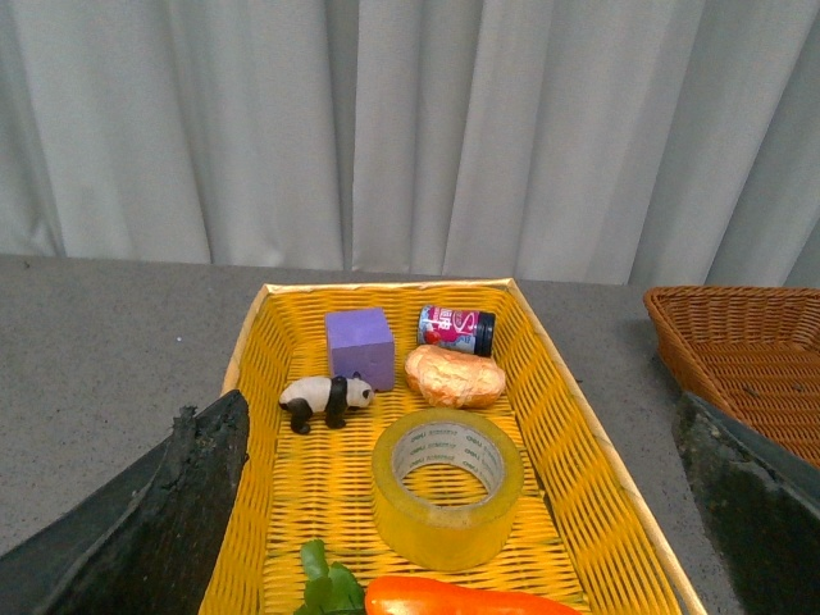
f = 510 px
Question: Going by the photo, to move the tape at column 451, row 538 to where the yellow basket at column 587, row 547 is, would you go right or left?
Answer: right

Question: Is the tape at column 451, row 538 too wide to fit between the fingers when they open to 0.15 m?
Answer: no

